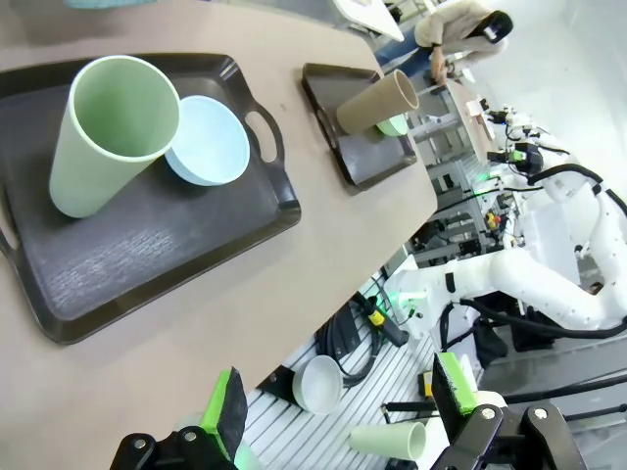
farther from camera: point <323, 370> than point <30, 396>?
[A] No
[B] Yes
[B] Yes
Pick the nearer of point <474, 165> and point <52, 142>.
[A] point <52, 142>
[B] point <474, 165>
[A] point <52, 142>
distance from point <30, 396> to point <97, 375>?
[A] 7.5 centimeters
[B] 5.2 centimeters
[A] 7.5 centimeters
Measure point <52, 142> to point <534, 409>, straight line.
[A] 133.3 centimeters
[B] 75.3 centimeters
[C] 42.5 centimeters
[C] 42.5 centimeters
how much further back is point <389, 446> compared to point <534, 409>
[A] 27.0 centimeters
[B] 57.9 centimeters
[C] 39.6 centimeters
[B] 57.9 centimeters
